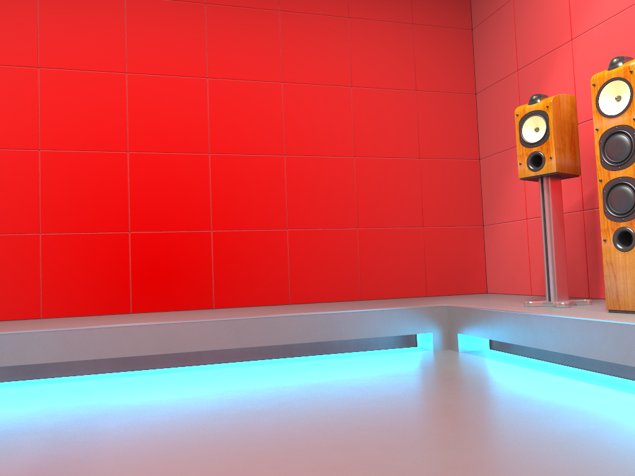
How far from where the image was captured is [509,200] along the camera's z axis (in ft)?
12.4

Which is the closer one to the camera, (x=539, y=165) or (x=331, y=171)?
(x=539, y=165)

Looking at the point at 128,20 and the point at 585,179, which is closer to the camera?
the point at 585,179

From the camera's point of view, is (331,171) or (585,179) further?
(331,171)

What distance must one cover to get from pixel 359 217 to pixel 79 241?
1808 millimetres

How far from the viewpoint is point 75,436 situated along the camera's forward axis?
5.46 feet

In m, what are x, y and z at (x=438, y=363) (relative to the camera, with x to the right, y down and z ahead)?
(0.58, 0.60, 2.65)

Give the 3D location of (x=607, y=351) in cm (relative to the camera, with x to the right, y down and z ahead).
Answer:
(105, 41, 199)

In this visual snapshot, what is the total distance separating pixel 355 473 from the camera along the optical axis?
127 centimetres

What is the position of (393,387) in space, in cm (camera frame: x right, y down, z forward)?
(30, 59, 217)

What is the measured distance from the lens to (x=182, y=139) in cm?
351

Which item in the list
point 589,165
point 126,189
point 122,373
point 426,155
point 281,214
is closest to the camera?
point 122,373

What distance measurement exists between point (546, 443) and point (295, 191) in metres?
2.54

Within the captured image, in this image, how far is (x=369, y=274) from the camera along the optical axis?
12.5 feet

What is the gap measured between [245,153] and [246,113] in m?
0.27

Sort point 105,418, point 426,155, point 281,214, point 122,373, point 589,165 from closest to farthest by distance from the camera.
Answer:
point 105,418 → point 122,373 → point 589,165 → point 281,214 → point 426,155

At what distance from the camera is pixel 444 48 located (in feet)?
13.5

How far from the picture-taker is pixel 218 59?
3.62 metres

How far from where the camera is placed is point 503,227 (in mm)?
3867

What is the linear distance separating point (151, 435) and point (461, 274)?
2.86 meters

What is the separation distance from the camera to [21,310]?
3.19 metres

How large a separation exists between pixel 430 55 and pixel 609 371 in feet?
8.73

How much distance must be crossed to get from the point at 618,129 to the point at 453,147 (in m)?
1.88
